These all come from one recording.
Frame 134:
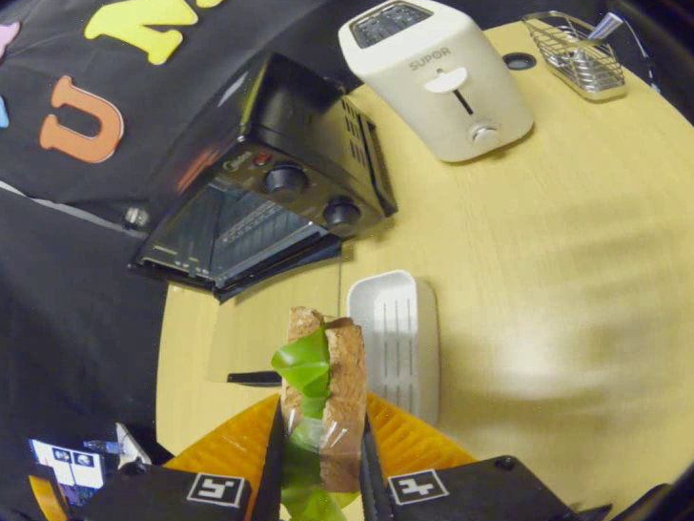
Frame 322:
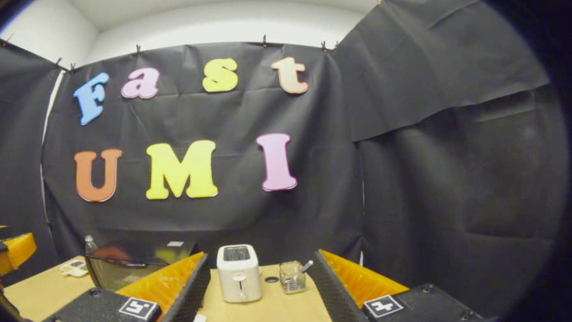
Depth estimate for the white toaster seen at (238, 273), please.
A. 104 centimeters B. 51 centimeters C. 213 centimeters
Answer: B
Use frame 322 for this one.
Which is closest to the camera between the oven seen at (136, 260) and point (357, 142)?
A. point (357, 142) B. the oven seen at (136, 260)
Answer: B
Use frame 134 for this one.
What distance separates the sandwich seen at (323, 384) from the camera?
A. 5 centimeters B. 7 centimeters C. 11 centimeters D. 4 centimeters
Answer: C
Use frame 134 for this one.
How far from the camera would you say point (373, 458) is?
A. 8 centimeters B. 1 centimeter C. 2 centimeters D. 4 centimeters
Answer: A
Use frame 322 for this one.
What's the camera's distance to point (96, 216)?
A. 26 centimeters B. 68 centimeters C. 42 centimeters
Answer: B
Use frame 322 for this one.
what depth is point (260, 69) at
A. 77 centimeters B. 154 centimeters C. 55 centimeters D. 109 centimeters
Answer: D
